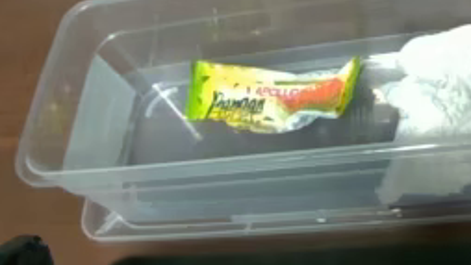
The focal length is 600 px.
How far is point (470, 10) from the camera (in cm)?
39.9
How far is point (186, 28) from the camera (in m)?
0.430
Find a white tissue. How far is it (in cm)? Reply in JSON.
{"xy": [453, 62], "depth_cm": 39.4}
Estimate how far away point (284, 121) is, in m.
0.415
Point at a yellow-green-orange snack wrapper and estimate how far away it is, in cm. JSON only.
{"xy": [267, 100], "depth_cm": 42.4}
